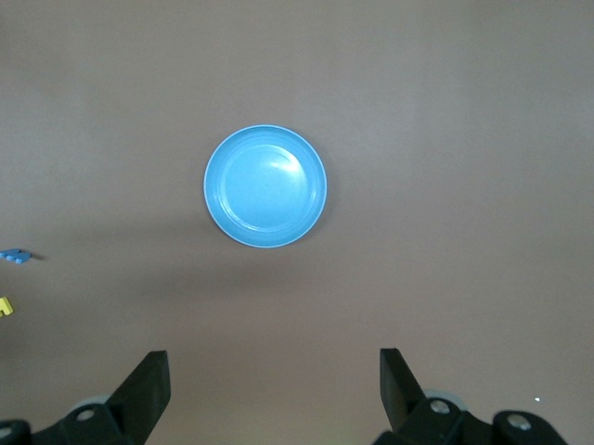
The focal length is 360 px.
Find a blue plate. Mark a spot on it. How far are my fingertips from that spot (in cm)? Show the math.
Where the fingertips would meet: pixel (275, 354), depth ≈ 16.4 cm
Blue plate: pixel (264, 176), depth ≈ 59.2 cm
Forward = object depth − fingertip depth = 59.2 − 16.4 = 42.8 cm
Right of the fingertips ≈ -4.5 cm
Down from the fingertips ≈ -13.8 cm
Total distance = √(forward² + right² + down²) = √(42.8² + (-4.5)² + (-13.8)²) = 45.2 cm
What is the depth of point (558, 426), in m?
0.67
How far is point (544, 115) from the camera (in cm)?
58.4
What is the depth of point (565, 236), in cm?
61.4
